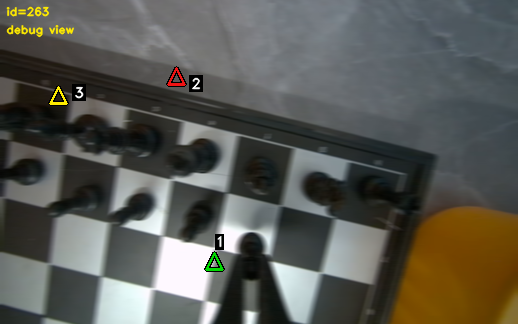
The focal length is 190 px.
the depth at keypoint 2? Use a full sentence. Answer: In this image, the depth of keypoint 2 is roughly 13.0 cm.
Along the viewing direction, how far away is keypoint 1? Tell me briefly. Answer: The depth at keypoint 1 is 12.3 cm.
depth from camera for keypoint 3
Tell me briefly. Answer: The camera's distance to keypoint 3 comes out to 11.0 cm.
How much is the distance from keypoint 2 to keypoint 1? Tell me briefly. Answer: The Euclidean distance from keypoint 2 to keypoint 1 measures 12.3 cm.
